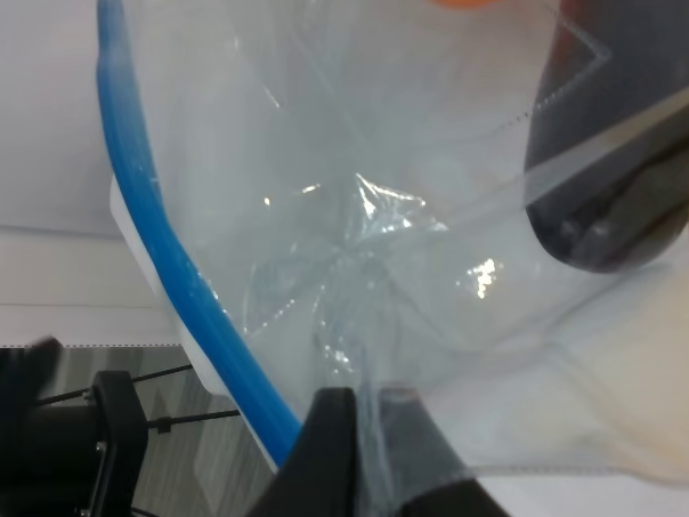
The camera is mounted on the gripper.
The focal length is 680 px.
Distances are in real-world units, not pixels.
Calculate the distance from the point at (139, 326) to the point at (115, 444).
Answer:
108.6 centimetres
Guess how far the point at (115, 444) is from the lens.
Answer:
59.7 centimetres
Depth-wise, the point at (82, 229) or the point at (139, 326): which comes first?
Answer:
the point at (82, 229)
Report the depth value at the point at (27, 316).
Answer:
154.5 centimetres
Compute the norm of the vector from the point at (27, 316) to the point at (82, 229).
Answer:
65.8 centimetres
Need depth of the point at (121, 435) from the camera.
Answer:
60.1 centimetres
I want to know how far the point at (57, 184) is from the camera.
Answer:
94.4 centimetres
